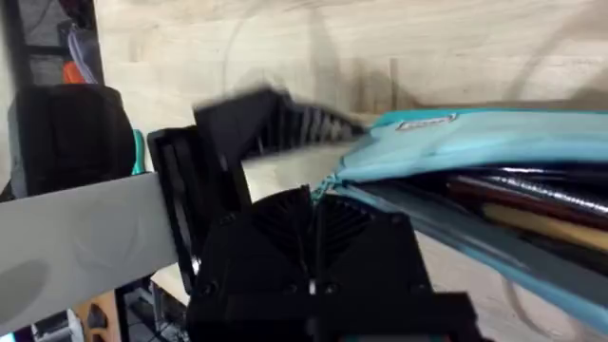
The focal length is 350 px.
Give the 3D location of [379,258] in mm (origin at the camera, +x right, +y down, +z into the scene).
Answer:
(25, 32, 121)

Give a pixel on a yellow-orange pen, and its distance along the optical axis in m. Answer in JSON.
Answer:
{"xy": [546, 223], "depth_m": 0.211}

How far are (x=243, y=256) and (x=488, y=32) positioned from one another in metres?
0.218

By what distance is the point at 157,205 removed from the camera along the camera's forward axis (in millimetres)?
191

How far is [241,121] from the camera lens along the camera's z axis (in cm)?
19.1

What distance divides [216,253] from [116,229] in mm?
78

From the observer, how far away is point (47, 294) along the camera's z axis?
15.1 cm

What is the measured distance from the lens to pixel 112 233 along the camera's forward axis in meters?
0.173

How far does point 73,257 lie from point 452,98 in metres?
0.252

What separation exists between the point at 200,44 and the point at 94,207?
0.321 metres

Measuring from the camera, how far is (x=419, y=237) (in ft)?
0.963

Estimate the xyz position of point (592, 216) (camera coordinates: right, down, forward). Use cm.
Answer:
(16.6, 2.9, 20.3)

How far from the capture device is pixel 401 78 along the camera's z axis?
0.278 m

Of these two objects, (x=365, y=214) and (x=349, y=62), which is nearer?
(x=365, y=214)

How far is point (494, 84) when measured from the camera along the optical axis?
0.237 metres

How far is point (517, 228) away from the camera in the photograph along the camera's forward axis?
21.4 cm

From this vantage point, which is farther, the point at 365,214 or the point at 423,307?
the point at 365,214

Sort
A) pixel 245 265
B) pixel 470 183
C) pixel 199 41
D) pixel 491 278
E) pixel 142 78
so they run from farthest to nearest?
1. pixel 142 78
2. pixel 199 41
3. pixel 491 278
4. pixel 470 183
5. pixel 245 265

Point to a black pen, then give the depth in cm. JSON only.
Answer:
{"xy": [532, 185], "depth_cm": 21.1}
